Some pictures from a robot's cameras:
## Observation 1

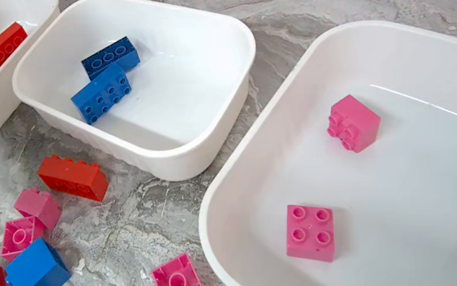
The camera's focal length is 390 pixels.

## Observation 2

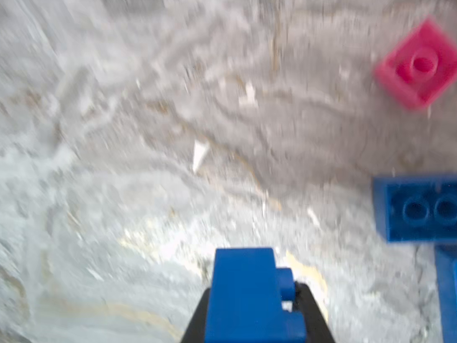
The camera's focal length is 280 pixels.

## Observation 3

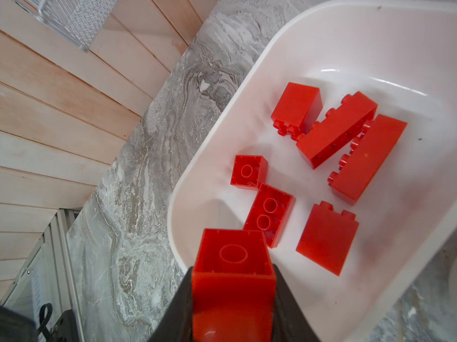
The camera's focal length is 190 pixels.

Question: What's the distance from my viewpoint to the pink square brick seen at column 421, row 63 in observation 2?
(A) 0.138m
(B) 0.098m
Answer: A

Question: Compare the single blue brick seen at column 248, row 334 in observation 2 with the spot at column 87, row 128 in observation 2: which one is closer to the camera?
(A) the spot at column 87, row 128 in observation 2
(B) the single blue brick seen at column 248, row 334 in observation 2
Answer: B

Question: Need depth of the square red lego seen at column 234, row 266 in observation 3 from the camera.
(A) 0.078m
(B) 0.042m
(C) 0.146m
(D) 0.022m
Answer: A

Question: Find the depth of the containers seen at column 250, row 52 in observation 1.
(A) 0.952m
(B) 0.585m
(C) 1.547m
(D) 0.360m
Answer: D

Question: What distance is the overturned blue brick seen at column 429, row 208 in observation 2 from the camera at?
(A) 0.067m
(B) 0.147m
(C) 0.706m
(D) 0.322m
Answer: B

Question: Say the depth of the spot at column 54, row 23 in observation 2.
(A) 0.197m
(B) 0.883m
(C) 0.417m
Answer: A

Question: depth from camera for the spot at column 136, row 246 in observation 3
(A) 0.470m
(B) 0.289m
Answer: B

